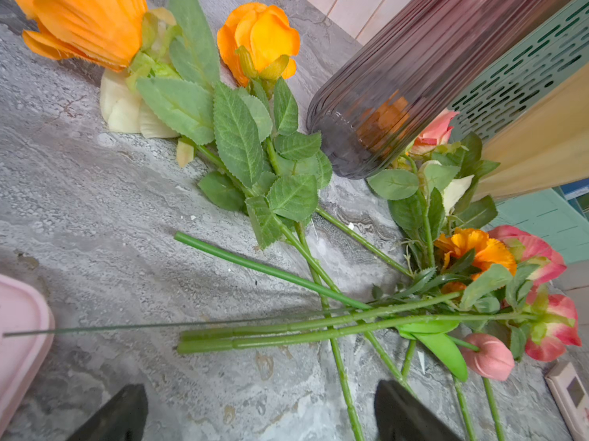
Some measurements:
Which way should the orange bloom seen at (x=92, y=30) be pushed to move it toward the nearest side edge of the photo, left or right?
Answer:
left
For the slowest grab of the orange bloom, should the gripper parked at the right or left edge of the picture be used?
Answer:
right
